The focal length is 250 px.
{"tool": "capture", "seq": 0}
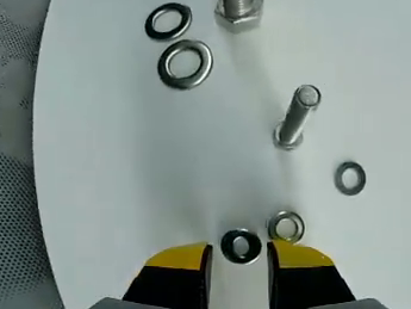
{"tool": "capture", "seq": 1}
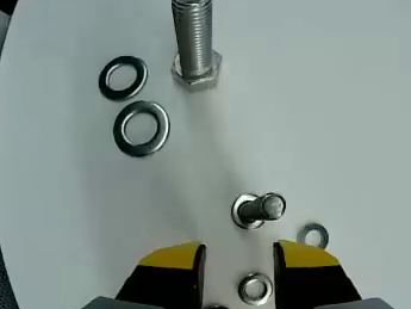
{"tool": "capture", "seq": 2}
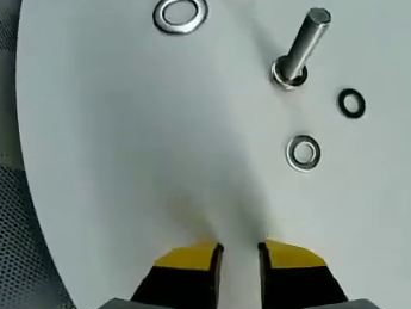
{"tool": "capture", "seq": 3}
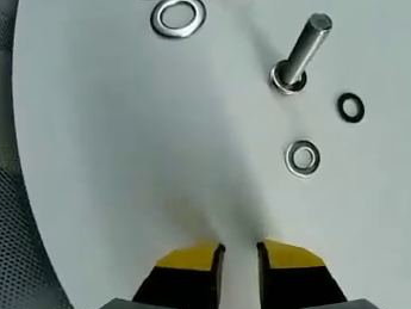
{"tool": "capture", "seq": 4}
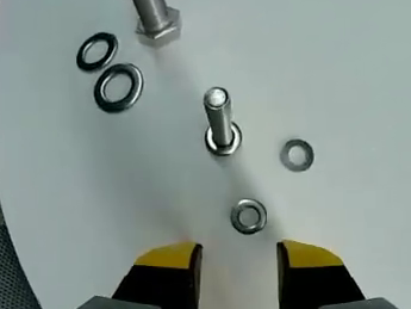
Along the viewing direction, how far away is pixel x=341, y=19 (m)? 0.152 m.
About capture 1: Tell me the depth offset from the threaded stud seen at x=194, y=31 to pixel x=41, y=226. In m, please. 0.025 m.
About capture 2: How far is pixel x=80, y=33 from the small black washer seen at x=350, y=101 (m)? 0.185 m.
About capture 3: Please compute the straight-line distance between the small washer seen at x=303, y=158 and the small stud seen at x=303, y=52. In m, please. 0.057 m.
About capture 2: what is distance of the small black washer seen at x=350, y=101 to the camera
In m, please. 0.128 m.
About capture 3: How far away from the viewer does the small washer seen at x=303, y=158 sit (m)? 0.127 m.
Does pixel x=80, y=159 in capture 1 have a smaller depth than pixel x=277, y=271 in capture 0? No.
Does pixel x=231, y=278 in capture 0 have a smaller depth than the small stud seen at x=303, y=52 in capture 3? No.
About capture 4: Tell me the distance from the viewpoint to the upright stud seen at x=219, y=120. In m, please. 0.097 m.
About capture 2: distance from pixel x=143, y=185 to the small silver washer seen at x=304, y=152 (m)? 0.088 m.
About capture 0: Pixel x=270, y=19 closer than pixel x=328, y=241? No.
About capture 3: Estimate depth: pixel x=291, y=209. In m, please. 0.124 m.
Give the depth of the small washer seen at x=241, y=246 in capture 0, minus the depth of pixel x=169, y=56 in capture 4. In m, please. -0.030 m.
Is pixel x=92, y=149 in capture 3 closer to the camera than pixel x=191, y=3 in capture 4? Yes.
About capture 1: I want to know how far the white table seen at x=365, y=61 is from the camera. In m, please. 0.161 m.
